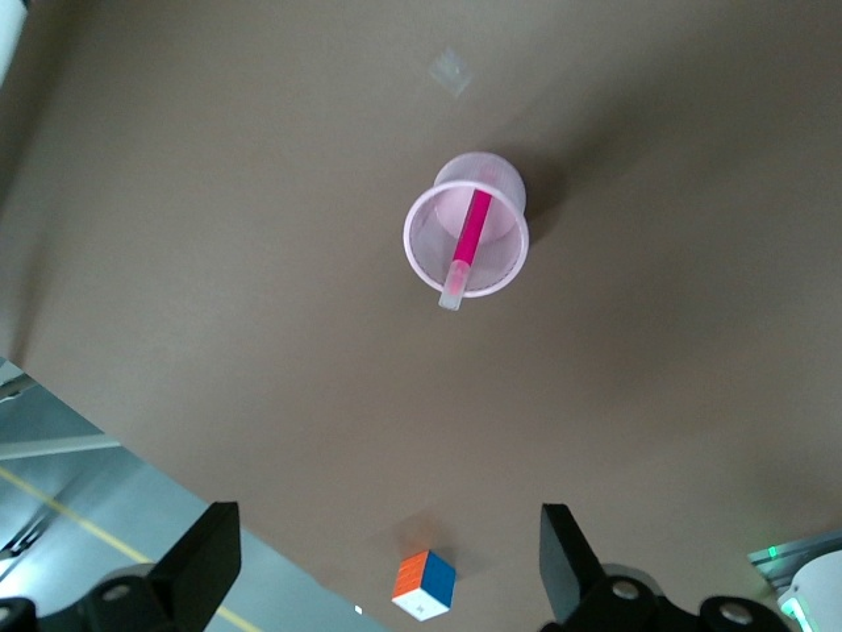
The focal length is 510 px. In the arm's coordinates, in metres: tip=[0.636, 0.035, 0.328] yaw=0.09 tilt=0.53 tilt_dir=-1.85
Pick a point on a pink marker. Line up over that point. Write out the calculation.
Pink marker: at (475, 220)
Spot straight below the gripper: (484, 205)
Offset right in the image ~ -0.005 m
Offset up in the image ~ -0.009 m
Image right, in the arm's axes = (cos(yaw), sin(yaw)) = (cos(0.09), sin(0.09)) = (0.996, 0.090)
Image up, in the arm's axes = (-sin(yaw), cos(yaw)) = (-0.090, 0.996)
Move = offset right * image right + offset up * image up = -0.005 * (0.996, 0.090) + (-0.009) * (-0.090, 0.996) = (-0.004, -0.009) m
Target = tip + move = (0.636, 0.035) + (-0.004, -0.009) = (0.632, 0.026) m
Length of the move = sqrt((-0.004)**2 + (-0.009)**2) = 0.010 m
Lined up before moving (within 0.02 m)? 0.010 < 0.02, so yes
